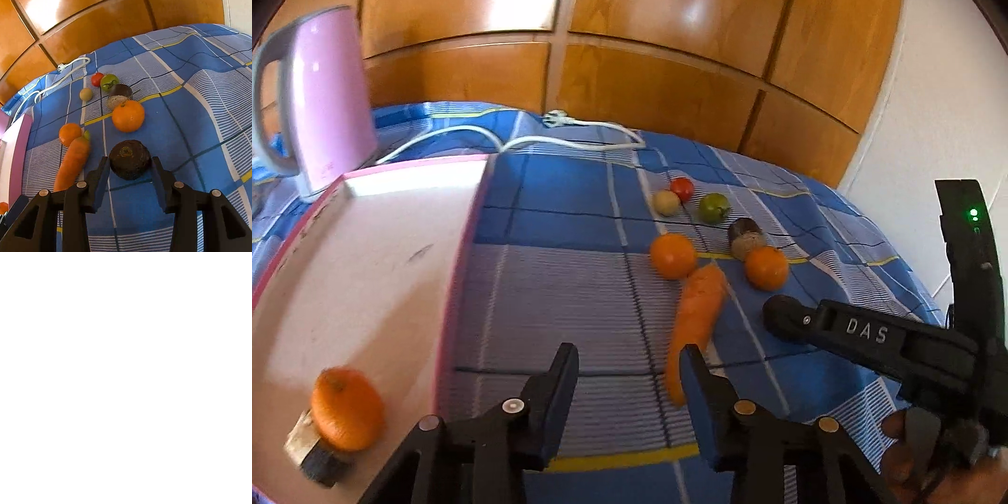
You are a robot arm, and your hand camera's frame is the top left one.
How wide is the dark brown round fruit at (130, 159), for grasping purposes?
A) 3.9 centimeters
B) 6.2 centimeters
A
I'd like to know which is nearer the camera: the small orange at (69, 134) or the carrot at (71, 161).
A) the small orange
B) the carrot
B
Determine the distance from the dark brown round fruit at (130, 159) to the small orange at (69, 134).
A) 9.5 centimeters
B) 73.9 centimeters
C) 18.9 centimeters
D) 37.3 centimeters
A
